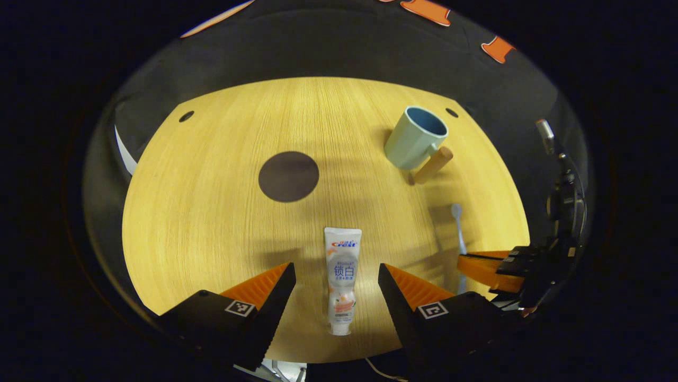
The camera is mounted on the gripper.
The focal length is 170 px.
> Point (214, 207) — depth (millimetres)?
220 millimetres
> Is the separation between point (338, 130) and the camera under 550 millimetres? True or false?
true
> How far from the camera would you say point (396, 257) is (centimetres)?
22.0 centimetres
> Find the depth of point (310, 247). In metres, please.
0.214 metres
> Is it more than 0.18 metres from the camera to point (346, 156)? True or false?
true
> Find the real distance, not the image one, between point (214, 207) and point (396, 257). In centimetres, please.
29.4 centimetres
